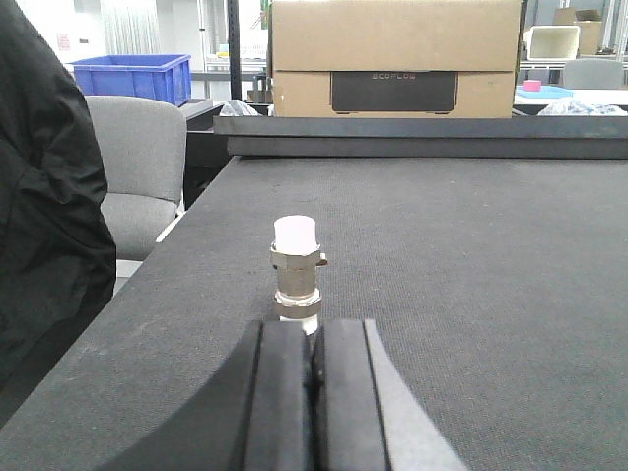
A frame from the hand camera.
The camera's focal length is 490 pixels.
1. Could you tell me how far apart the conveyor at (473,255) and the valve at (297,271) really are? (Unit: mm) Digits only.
246
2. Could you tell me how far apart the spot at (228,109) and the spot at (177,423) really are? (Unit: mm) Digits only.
1448
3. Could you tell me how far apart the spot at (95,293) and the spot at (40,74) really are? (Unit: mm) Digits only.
315
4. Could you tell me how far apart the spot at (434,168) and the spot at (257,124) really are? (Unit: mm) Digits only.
338
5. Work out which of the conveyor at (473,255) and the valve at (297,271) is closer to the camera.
valve
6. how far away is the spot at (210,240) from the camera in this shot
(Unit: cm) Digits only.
58.6
